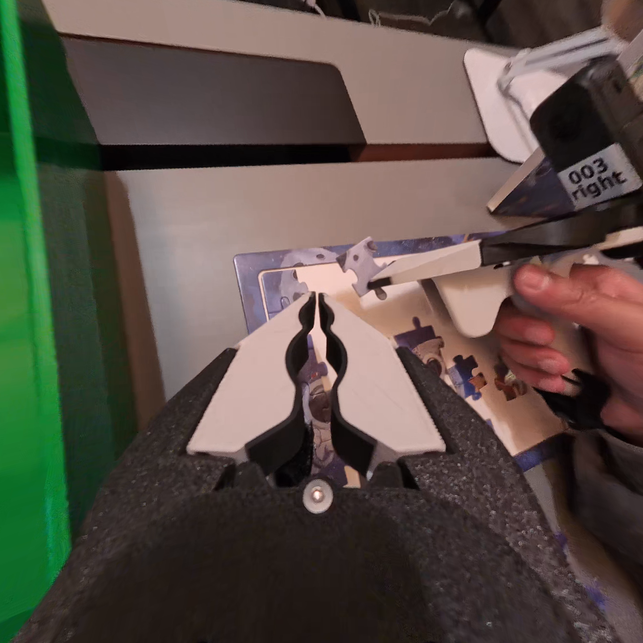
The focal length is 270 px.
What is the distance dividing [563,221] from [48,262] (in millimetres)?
213

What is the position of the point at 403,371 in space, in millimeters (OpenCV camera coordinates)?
(26, 16, 86)

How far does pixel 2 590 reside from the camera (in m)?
0.124

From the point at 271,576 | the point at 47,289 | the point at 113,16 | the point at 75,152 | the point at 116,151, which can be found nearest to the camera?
the point at 271,576

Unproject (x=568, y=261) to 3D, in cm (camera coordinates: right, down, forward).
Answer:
(15.2, -3.7, 16.6)

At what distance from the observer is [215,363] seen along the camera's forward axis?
8.8 centimetres

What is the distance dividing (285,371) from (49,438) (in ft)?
0.195

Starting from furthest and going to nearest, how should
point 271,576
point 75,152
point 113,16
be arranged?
point 113,16 → point 75,152 → point 271,576

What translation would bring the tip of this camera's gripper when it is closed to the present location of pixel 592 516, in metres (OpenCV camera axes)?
(0.210, 0.165, 0.056)

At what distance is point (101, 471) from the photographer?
90 mm

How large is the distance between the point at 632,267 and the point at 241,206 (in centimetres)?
47.5

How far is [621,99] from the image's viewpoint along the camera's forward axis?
0.153m

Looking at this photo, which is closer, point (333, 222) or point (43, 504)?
point (43, 504)

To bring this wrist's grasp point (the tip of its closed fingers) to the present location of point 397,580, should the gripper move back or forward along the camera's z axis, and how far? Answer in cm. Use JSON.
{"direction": "back", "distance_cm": 11.1}

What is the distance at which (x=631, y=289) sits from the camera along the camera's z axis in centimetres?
15.7

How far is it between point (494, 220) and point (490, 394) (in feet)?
0.598

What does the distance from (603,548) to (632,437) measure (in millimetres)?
135

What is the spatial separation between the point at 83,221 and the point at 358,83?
292 mm

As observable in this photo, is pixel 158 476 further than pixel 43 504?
No

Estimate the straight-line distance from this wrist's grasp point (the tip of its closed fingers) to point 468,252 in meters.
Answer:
0.086

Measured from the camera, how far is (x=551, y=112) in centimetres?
17.5

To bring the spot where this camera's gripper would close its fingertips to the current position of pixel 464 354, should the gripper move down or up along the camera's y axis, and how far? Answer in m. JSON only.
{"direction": "down", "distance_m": 0.043}

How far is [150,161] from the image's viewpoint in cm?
20.2

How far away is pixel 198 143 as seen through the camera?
0.207 meters

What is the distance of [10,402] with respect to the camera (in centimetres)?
14.0

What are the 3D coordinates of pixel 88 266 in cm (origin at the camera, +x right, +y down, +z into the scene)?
(-9.9, -2.3, 11.5)

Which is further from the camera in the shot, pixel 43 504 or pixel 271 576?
pixel 43 504
